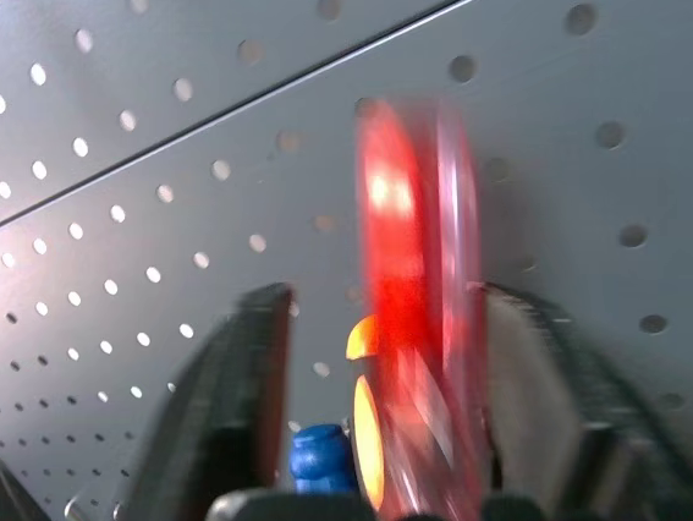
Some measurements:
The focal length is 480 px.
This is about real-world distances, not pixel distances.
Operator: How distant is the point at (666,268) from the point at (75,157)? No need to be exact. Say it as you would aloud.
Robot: nineteen centimetres
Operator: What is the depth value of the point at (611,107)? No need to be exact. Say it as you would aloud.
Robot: eleven centimetres
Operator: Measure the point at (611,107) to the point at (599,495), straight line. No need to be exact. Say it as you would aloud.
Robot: eight centimetres
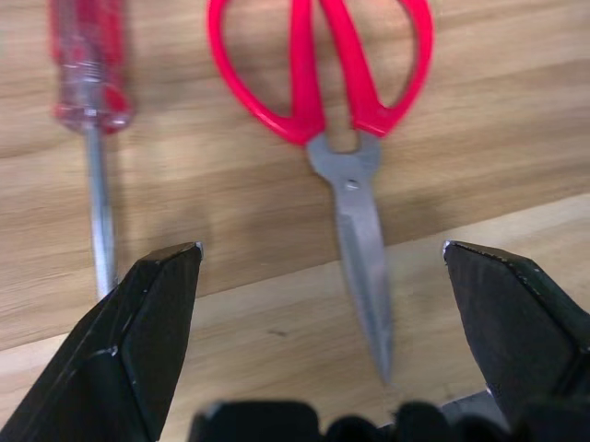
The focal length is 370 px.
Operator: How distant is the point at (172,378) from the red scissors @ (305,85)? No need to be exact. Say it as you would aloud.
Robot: eleven centimetres
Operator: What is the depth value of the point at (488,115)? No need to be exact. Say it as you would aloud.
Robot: fourteen centimetres
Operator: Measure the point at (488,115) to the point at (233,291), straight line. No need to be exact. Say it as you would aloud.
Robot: twelve centimetres
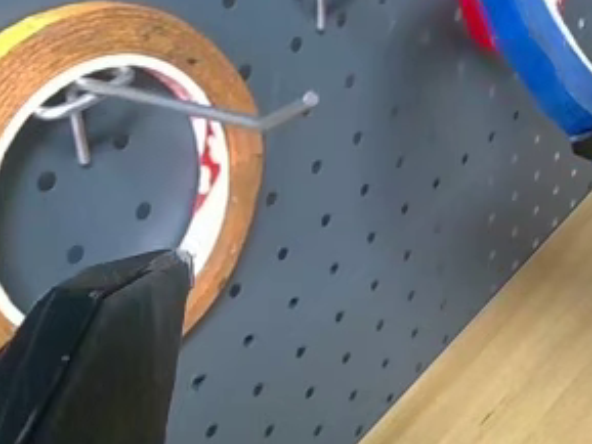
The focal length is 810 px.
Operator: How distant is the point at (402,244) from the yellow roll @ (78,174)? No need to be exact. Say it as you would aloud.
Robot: twenty centimetres
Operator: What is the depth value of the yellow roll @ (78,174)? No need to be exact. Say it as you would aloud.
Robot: twenty-four centimetres
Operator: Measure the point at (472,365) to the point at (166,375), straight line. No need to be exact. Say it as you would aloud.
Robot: thirty-one centimetres
